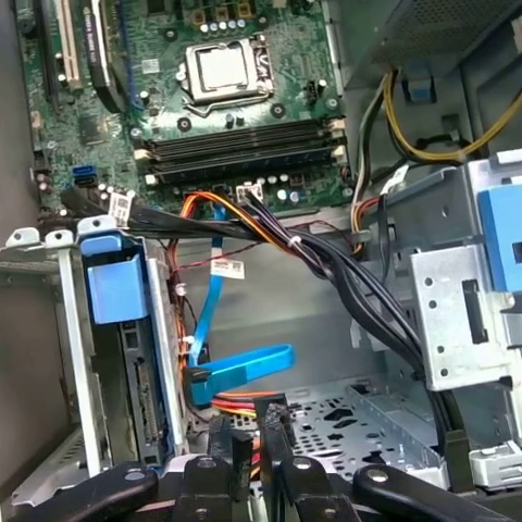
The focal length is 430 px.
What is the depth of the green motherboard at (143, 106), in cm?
33.8
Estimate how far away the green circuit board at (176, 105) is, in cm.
33.8
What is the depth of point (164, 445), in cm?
20.0
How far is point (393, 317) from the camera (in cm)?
23.5
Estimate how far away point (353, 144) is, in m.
0.343
